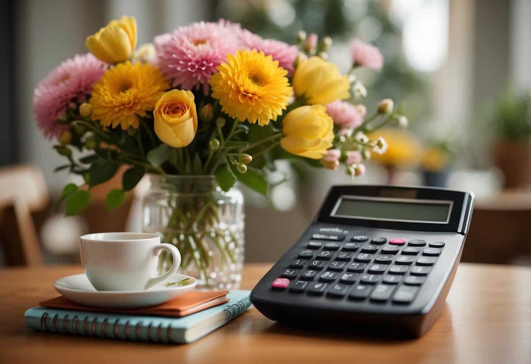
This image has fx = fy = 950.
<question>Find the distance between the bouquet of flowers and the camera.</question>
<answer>95.4cm.</answer>
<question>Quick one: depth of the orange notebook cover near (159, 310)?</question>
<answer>83.1cm.</answer>
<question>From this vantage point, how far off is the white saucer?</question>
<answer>83.3cm.</answer>
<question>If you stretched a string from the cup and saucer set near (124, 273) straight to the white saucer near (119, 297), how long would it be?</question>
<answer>3.0cm.</answer>
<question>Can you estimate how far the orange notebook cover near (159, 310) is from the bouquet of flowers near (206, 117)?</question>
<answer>21.7cm.</answer>
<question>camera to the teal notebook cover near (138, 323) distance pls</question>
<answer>81.1cm.</answer>
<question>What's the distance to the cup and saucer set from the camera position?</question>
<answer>85.6cm.</answer>
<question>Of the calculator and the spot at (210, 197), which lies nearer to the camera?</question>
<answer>The calculator.</answer>
